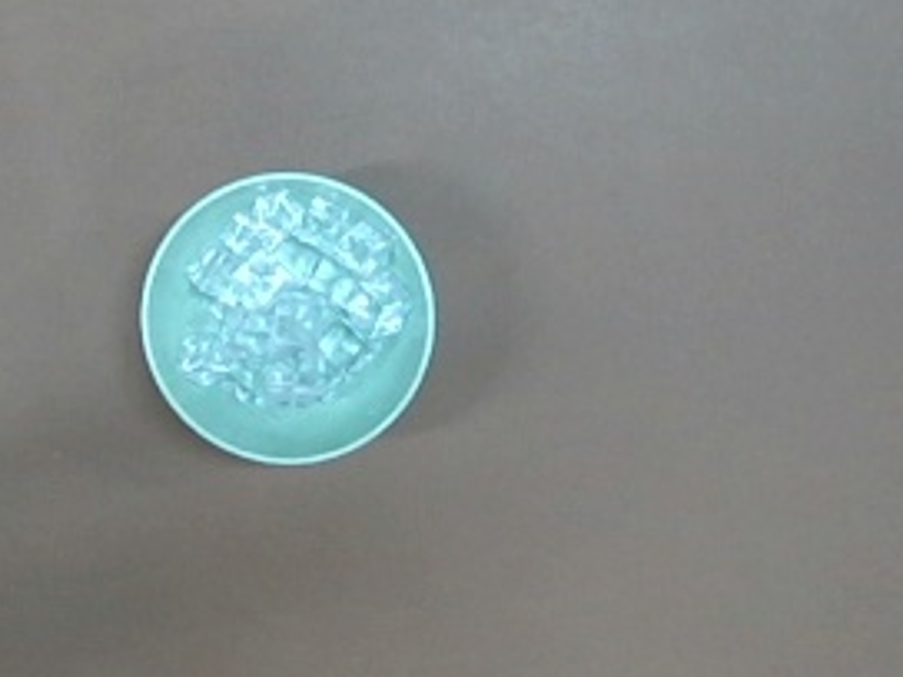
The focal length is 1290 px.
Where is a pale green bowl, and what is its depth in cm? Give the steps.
Position in the image: (283, 436)
Endpoints: (141, 318), (433, 318)
Apparent size = 433 − 141 = 292 px
True size ≈ 13.5 cm
Distance = focal length × true size / apparent size = 1290 × 13.5 / 292 = 59.6 cm
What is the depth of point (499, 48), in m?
0.617
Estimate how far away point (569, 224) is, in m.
0.629
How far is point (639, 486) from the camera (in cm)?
64.8
